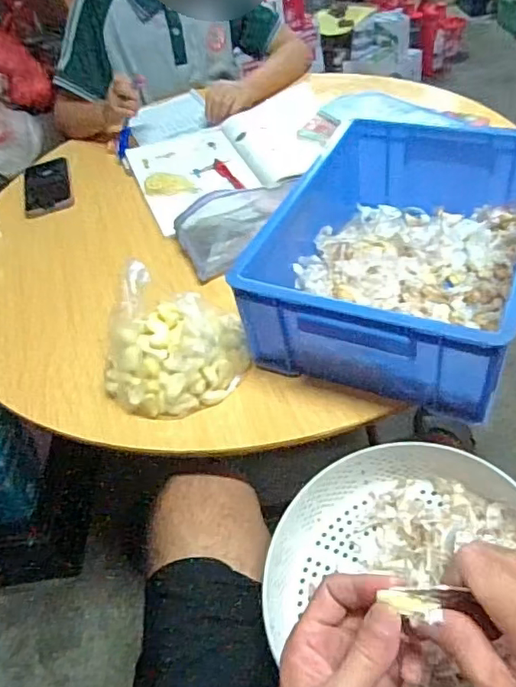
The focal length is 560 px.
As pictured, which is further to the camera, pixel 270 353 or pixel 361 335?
pixel 270 353

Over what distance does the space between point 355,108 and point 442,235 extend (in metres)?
0.40

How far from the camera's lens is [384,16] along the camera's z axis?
93.82 inches

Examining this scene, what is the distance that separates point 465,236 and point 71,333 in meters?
0.52

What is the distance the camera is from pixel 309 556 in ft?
1.75

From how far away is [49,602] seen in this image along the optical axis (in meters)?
0.97

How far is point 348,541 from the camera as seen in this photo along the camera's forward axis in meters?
0.53

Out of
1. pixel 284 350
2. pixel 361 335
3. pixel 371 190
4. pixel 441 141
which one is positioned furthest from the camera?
pixel 371 190

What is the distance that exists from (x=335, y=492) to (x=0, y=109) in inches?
55.06

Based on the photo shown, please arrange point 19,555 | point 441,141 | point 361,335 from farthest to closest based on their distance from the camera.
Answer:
point 19,555, point 441,141, point 361,335

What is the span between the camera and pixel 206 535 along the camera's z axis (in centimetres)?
54.6

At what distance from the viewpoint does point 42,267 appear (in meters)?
0.83

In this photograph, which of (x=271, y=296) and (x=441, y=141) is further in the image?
(x=441, y=141)

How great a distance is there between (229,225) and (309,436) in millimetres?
362

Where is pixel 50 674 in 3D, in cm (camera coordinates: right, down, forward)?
(-33.3, 53.6, 91.6)

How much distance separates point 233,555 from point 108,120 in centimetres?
81.9

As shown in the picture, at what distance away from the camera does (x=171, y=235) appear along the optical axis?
841 millimetres

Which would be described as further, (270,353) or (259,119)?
(259,119)

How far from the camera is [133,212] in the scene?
907mm

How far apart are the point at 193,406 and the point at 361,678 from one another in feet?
1.15

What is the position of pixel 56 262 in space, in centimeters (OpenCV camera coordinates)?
(-28.9, -11.6, 83.8)

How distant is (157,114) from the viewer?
3.889 ft

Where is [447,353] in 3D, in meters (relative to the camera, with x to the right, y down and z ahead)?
(0.164, 0.009, 0.473)
